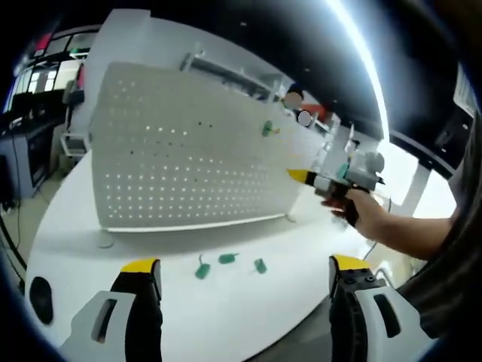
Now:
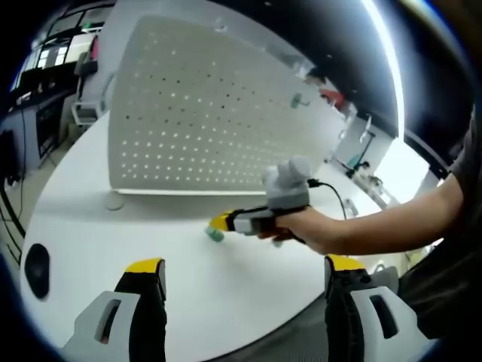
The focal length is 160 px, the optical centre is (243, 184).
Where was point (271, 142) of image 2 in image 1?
[247, 173]
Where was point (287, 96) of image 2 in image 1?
[257, 125]
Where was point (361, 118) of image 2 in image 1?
[344, 126]
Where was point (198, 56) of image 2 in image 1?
[165, 100]
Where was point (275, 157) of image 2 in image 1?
[253, 187]
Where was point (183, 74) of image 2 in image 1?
[153, 119]
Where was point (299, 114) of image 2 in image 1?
[271, 141]
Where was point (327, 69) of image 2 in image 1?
[307, 83]
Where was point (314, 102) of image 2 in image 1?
[285, 128]
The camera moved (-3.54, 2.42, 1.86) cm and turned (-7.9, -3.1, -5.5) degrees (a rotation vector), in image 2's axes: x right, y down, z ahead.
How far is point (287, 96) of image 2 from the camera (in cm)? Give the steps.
Match in image 1: (257, 125)
Lens distortion: too large to triangulate
Depth by eye ≈ 34.0 cm
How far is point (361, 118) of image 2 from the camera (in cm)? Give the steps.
Match in image 1: (344, 126)
Lens distortion: too large to triangulate
Depth by eye ≈ 382.0 cm
